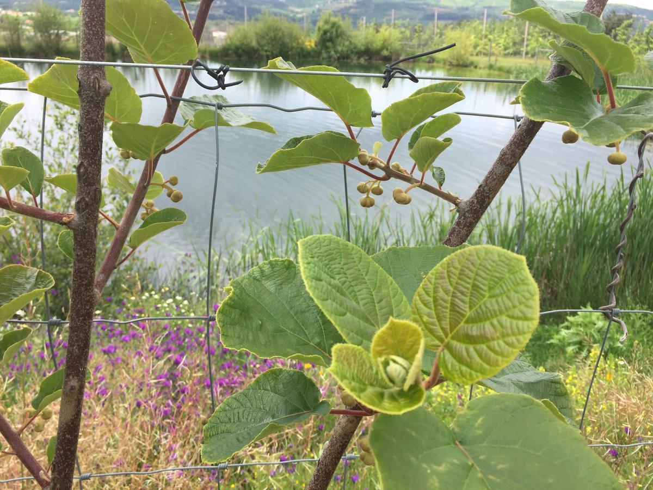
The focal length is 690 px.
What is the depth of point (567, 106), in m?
0.65
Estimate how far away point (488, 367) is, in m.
0.49
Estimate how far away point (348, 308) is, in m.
0.53
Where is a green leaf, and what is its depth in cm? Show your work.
Position in the image: (477, 311)
Edges: (451, 379), (500, 249)
Size in the image = √((500 − 451)² + (379 − 249)²) = 139 px
Physical size ≈ 10.0 cm
Depth = focal length × physical size / size in the image = 690 × 10.0 / 139 = 49.6 cm
